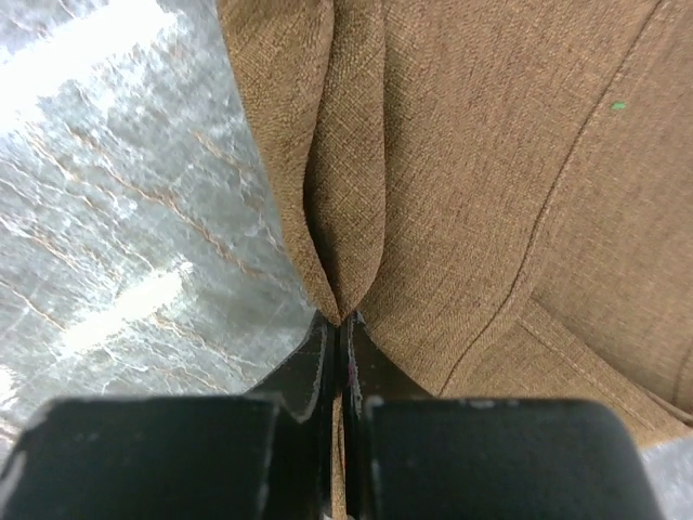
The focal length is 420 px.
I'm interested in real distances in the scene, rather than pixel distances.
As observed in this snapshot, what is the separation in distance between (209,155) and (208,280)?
0.040m

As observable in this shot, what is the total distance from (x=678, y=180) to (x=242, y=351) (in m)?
0.186

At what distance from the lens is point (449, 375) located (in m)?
0.166

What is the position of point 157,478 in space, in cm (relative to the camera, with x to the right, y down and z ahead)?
(-1.4, 1.6, 3.0)

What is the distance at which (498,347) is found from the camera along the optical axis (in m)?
0.167

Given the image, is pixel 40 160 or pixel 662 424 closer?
pixel 40 160

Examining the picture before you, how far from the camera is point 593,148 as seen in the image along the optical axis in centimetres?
15.5

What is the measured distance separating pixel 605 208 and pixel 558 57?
0.061 metres

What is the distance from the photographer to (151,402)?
3.4 cm

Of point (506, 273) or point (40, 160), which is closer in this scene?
point (40, 160)

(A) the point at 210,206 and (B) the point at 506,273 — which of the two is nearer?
(A) the point at 210,206

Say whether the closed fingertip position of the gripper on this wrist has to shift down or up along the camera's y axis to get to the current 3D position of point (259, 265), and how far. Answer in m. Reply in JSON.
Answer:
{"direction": "up", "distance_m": 0.019}

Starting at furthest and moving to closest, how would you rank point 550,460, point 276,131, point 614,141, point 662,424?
1. point 662,424
2. point 614,141
3. point 276,131
4. point 550,460

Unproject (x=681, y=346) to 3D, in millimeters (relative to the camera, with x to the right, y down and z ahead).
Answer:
(159, 40, 197)

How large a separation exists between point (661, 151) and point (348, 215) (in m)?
0.134

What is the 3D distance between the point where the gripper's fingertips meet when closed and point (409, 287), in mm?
28

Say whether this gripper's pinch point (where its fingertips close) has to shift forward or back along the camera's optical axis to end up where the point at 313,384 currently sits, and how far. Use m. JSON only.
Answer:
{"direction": "back", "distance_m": 0.066}

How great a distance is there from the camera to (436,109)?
135mm

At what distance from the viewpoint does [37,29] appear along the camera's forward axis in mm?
107

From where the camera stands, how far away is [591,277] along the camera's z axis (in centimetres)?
17.3

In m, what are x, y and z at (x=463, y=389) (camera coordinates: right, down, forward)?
(0.048, 0.051, 0.169)

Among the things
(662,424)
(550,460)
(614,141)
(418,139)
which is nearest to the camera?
(550,460)

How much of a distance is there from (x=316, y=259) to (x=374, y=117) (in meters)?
0.043

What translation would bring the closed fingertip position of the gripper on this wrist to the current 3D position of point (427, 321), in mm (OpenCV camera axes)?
(32, 1, 7)

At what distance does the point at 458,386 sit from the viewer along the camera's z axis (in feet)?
0.552

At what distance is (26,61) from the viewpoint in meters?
0.109

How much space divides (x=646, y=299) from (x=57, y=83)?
23.1cm
